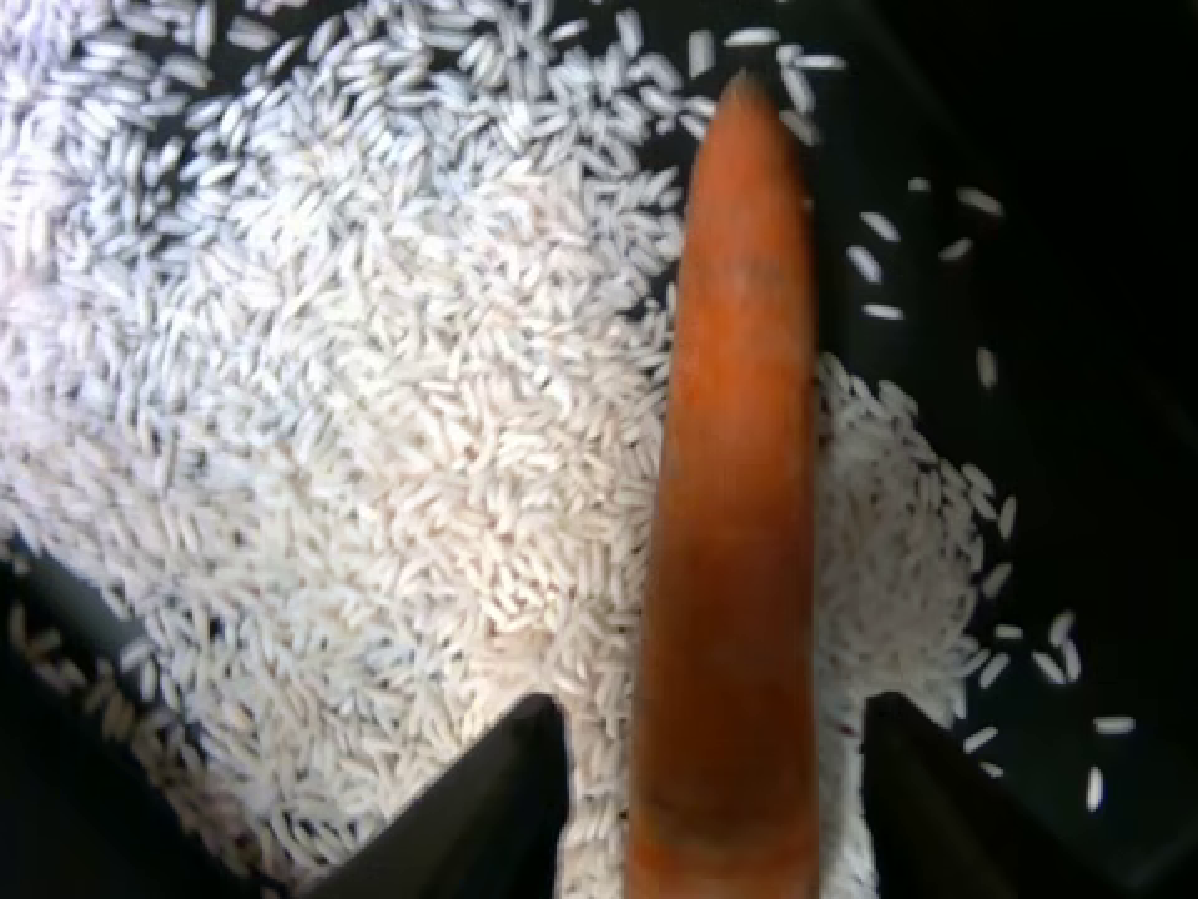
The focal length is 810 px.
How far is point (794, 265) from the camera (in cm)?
11.8
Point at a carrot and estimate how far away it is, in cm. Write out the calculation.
Location: (725, 815)
Edge pixels: (660, 488), (812, 488)
Apparent span = 812 − 660 = 152 px
Physical span ≈ 2.2 cm
Depth = focal length × physical span ÷ apparent span = 810 × 2.2 ÷ 152 = 11.7 cm
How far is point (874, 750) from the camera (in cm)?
7.9
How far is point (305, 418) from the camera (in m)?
0.125
